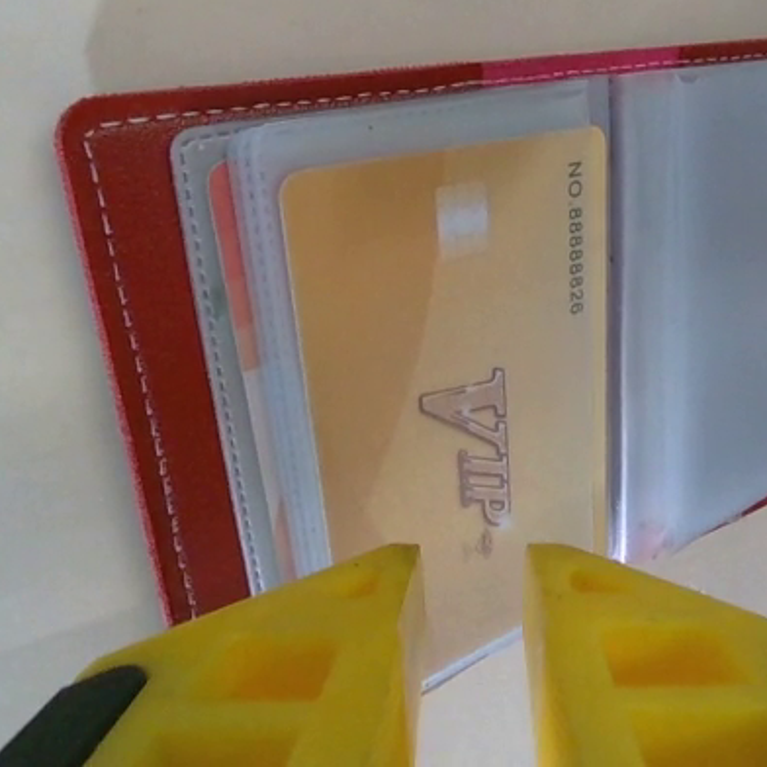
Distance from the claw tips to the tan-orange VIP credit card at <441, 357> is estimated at 3.1 centimeters.
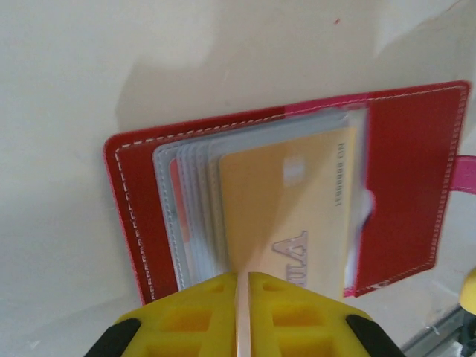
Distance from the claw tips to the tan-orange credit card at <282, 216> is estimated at 2.6 centimeters.
